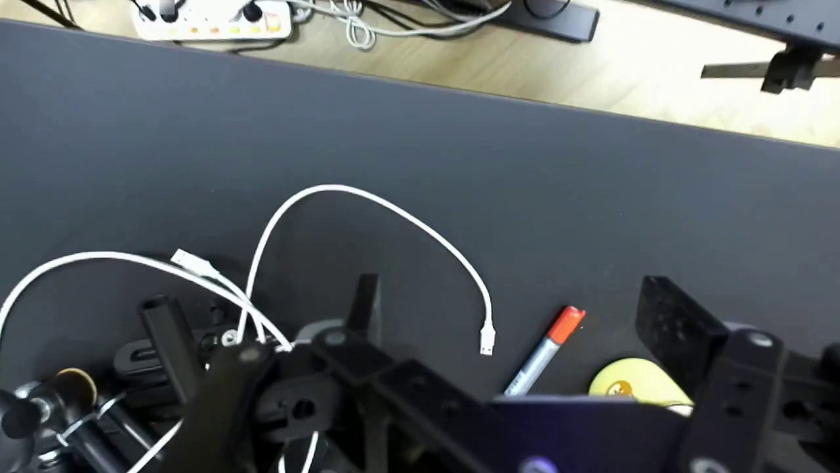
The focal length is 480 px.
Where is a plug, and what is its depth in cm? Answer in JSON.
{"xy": [488, 334], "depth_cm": 48.4}
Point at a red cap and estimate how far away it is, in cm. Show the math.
Pixel: (569, 317)
Edges: (553, 341), (576, 308)
Size in pixels = √((576 − 553)² + (341 − 308)²) = 40 px
Actual size ≈ 4.0 cm
Distance = focal length × actual size ÷ size in pixels = 480 × 4.0 ÷ 40 = 48.0 cm
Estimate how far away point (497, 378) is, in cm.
51.0
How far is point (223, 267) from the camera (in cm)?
44.4
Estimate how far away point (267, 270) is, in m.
0.449
